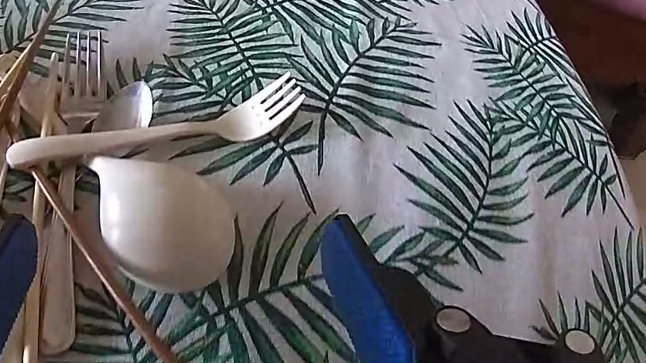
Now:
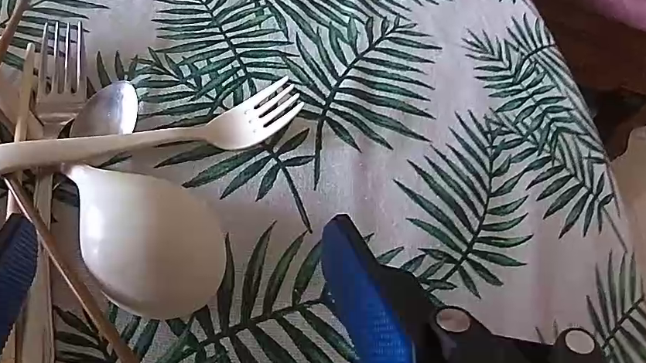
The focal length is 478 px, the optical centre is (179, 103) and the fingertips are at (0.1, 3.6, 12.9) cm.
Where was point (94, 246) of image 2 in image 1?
[113, 229]
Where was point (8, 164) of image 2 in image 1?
[34, 157]
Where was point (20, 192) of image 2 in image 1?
[46, 183]
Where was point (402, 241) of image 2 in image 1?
[403, 220]
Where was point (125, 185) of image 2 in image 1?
[142, 174]
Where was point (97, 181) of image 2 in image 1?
[116, 170]
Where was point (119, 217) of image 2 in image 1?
[136, 202]
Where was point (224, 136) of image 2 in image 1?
[233, 129]
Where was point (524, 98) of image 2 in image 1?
[524, 87]
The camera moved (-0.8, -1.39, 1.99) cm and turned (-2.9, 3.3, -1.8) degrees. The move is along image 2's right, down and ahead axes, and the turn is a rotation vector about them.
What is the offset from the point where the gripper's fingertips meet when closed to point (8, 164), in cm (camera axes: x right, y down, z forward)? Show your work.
Match in image 1: (34, 157)
Lens distortion: small
With the camera's turn undone = (34, 157) rotated by (2.9, -3.3, 1.8) degrees = (3, 128)
Parallax in y = 128 - 164 = -36 px
Pixels from centre = 128 - 103 = 25 px
Depth = (focal length · move down - pixels from centre · move ahead) / parallax = (478 · (-1.39) - 25 · 1.99) / (-36) = (-664.42 - 49.75) / (-36) = -714.17 / (-36) = 19.8 cm
Right of the camera ≈ -7.4 cm
Down from the camera ≈ 2.7 cm
Offset = (right, down, depth) - fingertips = (-7.4, 2.7, 19.8) - (0.1, 3.6, 12.9) = (-7.5, -0.9, 6.9) cm
Between the fingers? no
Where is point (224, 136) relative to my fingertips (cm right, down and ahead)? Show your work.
Match in image 1: (233, 129)
Lens distortion: small
With the camera's turn undone = (233, 129) rotated by (2.9, -3.3, 1.8) degrees = (205, 106)
Parallax in y = 106 - 136 = -30 px
Pixels from centre = 106 - 103 = 3 px
Depth = (focal length · move down - pixels from centre · move ahead) / parallax = (478 · (-1.39) - 3 · 1.99) / (-30) = (-664.42 - 5.97) / (-30) = -670.39 / (-30) = 22.3 cm
Right of the camera = (x - centre x) · depth / focal length = (224 - 179) · 22.3 / 478 = 2.1 cm
Down from the camera = (y - centre y) · depth / focal length = (136 - 103) · 22.3 / 478 = 1.5 cm
Offset = (right, down, depth) - fingertips = (2.1, 1.5, 22.3) - (0.1, 3.6, 12.9) = (2.0, -2.1, 9.4) cm
Between the fingers? no
